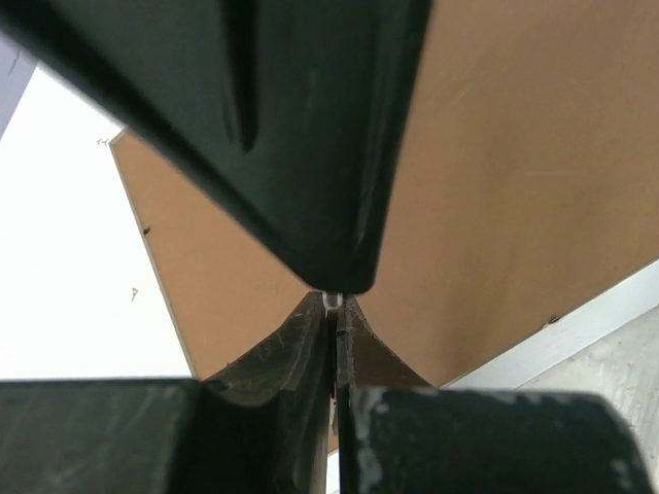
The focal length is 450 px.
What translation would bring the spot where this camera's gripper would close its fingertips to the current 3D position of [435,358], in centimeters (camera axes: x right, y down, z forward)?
(5.6, 4.2, 9.2)

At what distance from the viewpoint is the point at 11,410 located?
0.033 meters

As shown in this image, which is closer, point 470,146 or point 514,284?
point 514,284

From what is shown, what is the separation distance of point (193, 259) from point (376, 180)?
11.03 inches

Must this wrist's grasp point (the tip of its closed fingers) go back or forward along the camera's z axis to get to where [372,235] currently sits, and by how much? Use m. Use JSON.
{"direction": "back", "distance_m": 0.073}

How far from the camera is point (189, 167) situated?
71 millimetres

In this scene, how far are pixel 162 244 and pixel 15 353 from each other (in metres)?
0.197

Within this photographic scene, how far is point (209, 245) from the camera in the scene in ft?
1.064

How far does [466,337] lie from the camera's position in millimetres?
237

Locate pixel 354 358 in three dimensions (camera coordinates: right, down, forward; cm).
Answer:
(0.5, 2.2, 8.9)

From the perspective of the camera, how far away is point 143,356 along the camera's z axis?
1.153ft

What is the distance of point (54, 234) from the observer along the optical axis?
1.400ft

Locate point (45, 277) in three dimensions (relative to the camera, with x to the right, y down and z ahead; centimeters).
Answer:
(-26.1, 2.8, 41.9)

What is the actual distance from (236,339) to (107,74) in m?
0.250

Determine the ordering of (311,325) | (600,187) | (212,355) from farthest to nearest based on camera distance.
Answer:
1. (212,355)
2. (600,187)
3. (311,325)

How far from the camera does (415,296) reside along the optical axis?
9.96 inches

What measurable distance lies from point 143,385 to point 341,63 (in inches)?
1.84

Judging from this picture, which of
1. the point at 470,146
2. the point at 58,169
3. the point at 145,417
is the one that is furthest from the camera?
the point at 58,169

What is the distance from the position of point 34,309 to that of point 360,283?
433 mm

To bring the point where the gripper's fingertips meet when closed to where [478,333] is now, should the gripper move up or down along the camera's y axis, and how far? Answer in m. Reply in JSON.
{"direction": "down", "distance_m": 0.028}

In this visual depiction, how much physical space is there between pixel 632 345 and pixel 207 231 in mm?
275

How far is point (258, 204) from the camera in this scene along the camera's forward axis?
74 mm

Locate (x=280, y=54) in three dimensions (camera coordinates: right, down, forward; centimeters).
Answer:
(-0.7, -2.6, 6.1)

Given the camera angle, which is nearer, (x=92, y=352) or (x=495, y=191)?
(x=495, y=191)

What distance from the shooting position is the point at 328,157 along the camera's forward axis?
0.069 m

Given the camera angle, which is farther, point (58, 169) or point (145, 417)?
point (58, 169)

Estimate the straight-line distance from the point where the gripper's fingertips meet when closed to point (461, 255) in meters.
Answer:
0.123
